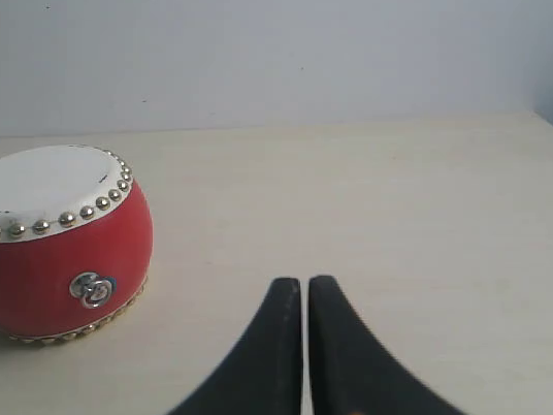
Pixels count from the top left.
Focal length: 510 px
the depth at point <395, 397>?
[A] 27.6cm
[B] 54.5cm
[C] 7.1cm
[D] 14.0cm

[C]

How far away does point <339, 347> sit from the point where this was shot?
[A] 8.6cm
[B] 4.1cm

[A]

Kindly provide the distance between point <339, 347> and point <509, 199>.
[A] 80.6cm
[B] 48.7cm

[B]

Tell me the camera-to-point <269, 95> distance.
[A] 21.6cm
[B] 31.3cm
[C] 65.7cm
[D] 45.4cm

[C]

